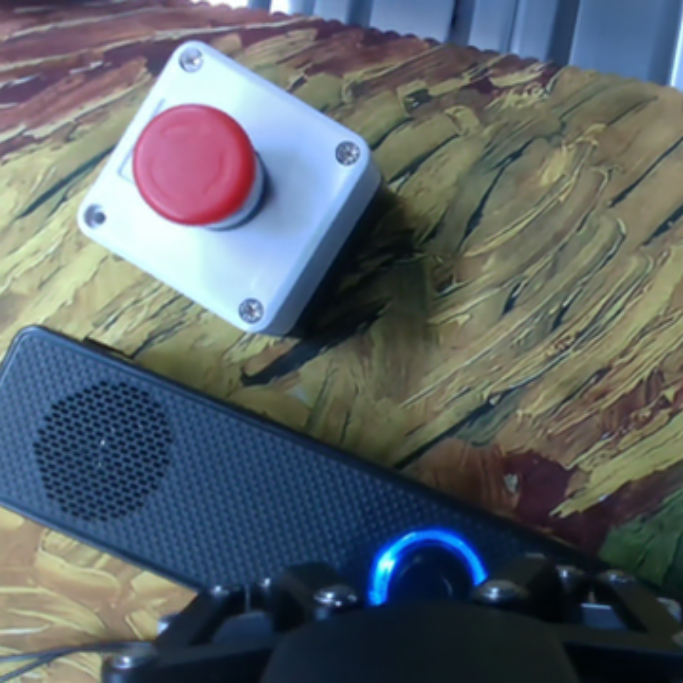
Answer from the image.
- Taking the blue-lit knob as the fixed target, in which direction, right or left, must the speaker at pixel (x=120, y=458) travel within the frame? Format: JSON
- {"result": "right"}
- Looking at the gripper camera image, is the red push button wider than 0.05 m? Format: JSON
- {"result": false}
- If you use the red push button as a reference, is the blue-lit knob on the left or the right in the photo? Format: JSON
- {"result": "right"}
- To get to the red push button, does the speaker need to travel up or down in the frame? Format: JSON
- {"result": "up"}
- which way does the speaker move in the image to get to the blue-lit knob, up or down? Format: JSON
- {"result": "down"}
